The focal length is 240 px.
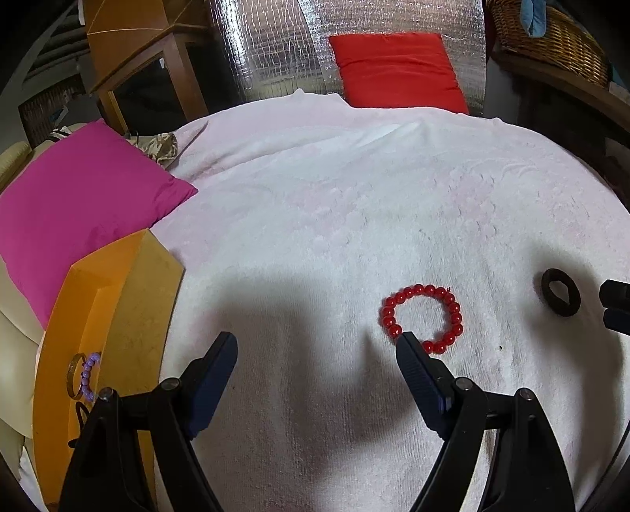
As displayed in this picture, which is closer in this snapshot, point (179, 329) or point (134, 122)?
point (179, 329)

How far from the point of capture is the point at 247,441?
0.376ft

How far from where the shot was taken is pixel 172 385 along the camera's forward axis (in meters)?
0.07

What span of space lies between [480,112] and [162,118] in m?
1.25

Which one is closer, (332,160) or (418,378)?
(418,378)

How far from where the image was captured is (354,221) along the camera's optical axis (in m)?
0.24

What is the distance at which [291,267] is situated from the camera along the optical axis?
210 millimetres

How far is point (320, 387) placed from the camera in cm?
13.5

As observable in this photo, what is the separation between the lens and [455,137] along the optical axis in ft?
1.16

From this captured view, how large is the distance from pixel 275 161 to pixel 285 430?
38.9 centimetres

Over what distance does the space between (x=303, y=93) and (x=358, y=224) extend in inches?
18.08

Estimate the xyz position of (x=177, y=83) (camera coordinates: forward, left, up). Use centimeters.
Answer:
(55.1, 44.7, 57.9)

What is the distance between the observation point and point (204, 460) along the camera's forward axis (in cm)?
10.5

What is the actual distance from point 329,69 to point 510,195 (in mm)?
796

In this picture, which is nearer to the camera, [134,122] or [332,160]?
[332,160]

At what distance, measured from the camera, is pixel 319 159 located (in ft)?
1.18

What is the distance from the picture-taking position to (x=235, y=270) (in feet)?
0.72

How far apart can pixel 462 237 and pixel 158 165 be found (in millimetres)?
501

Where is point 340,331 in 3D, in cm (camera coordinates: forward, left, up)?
(16.2, -1.8, -5.2)

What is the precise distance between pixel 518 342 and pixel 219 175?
49.3 cm

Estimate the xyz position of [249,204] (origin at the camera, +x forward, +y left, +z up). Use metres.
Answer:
(0.298, 0.083, 0.066)

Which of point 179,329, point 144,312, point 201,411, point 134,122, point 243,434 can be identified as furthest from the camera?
point 134,122

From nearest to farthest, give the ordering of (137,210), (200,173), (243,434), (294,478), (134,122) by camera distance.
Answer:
(294,478)
(243,434)
(137,210)
(200,173)
(134,122)
